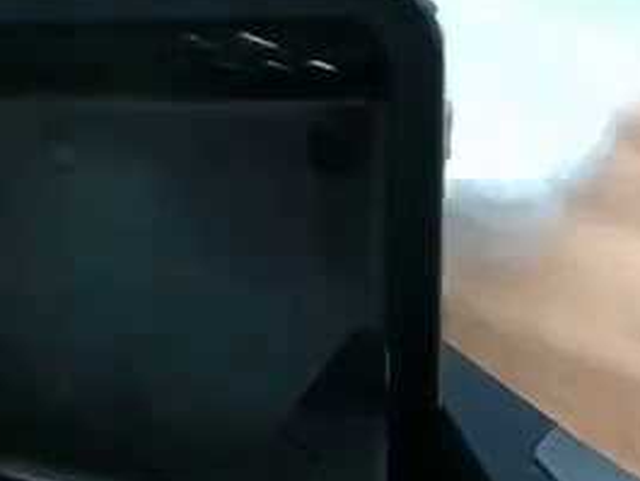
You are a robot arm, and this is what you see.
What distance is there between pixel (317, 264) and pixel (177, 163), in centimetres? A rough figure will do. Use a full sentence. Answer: Measured point to point, pixel (317, 264) and pixel (177, 163) are 4 centimetres apart.
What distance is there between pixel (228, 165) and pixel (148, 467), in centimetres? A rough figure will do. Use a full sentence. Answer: Measured point to point, pixel (228, 165) and pixel (148, 467) are 7 centimetres apart.
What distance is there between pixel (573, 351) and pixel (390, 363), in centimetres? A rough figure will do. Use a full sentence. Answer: Measured point to point, pixel (573, 351) and pixel (390, 363) are 27 centimetres apart.
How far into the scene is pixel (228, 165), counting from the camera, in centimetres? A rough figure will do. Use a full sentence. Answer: Relative to the camera, pixel (228, 165) sits at a depth of 17 centimetres.
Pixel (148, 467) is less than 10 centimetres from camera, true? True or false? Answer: false
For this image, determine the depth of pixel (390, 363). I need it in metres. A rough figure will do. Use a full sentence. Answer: Measured from the camera, pixel (390, 363) is 0.09 metres away.
